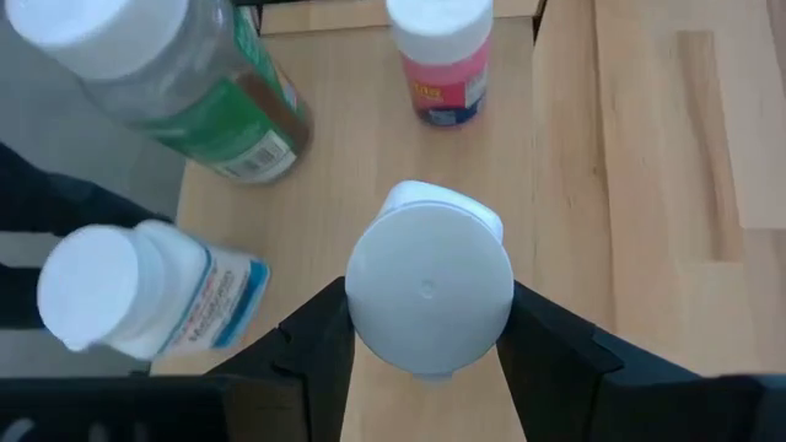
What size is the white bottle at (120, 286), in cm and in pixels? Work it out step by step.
Actual size ≈ 8.7 cm
Opposite edges: (40, 276), (257, 304)
Apparent size = √((257 − 40)² + (304 − 276)²) = 219 px
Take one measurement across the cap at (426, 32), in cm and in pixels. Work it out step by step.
Actual size ≈ 3.6 cm
Opposite edges: (392, 32), (489, 32)
Apparent size = 489 − 392 = 97 px
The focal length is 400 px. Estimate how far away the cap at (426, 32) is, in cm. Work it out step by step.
Depth = focal length × actual size / apparent size = 400 × 3.6 / 97 = 14.8 cm
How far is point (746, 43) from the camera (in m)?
0.334
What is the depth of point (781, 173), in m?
0.309
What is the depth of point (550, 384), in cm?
7.3
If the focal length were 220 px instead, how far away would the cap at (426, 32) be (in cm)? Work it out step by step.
Depth = focal length × actual size / apparent size = 220 × 3.6 / 97 = 8.2 cm
